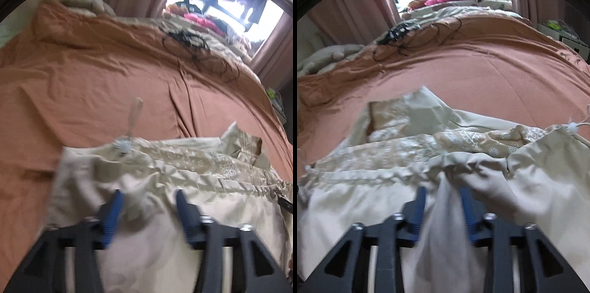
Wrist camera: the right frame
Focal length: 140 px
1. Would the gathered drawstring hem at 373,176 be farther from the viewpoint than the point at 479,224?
Yes
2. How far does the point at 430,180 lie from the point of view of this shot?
Around 5.6 inches
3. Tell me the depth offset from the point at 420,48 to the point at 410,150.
Around -9.8 inches
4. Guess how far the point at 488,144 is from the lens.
Around 5.7 inches
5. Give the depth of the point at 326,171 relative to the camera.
Around 8.1 inches
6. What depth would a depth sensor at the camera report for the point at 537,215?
Around 3.4 inches
